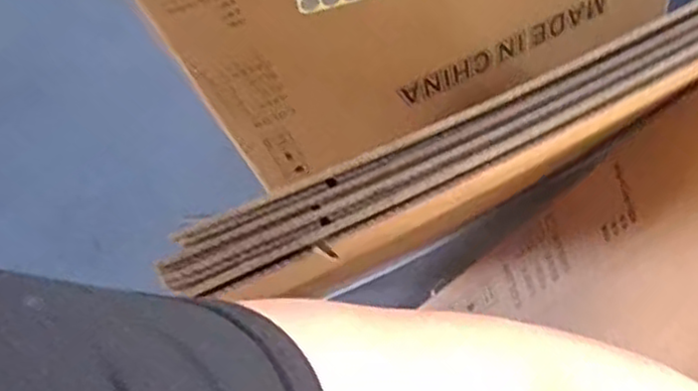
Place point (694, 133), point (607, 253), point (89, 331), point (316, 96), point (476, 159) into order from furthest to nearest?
point (316, 96) > point (607, 253) > point (694, 133) > point (476, 159) > point (89, 331)

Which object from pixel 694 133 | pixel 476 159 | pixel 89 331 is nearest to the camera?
pixel 89 331

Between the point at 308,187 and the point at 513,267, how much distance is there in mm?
491

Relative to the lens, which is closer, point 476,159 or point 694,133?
point 476,159

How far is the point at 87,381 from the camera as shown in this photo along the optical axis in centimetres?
17.5

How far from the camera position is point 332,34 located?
931mm

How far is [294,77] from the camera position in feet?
3.178

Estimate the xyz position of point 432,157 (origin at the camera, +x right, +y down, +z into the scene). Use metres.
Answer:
(0.056, -0.026, 0.488)

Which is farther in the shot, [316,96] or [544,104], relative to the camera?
[316,96]

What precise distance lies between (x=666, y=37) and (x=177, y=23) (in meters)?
0.528

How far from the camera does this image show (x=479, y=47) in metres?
1.047

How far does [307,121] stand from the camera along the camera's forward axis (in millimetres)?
1047

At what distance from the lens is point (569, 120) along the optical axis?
1.600 feet

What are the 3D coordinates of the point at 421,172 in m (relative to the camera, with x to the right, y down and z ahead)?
(0.049, -0.016, 0.485)

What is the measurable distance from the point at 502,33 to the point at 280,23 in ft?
1.140

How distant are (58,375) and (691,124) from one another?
63.4 centimetres

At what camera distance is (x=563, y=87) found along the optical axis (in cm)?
49.2

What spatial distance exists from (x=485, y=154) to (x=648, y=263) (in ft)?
1.049

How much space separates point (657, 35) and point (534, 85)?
99mm

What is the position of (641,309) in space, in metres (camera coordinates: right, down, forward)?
(0.292, 0.114, 0.710)

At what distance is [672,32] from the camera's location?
0.492m

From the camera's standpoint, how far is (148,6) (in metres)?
0.795
